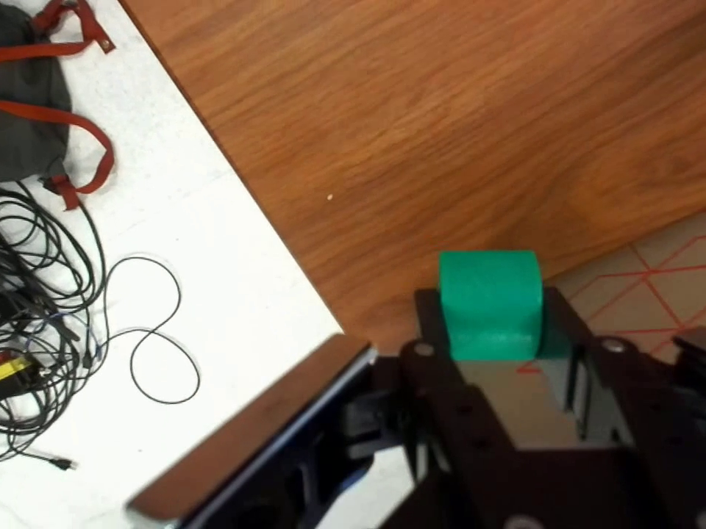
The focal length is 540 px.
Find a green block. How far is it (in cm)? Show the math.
Pixel: (488, 280)
Opposite edges: (490, 251), (490, 360)
Size in the image = 360 - 251 = 109 px
Actual size ≈ 3.3 cm
Distance from the camera = focal length · actual size / size in the image = 540 · 3.3 / 109 = 16.3 cm
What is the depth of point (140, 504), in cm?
8.0
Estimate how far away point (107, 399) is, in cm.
124.7
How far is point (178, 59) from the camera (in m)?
0.249
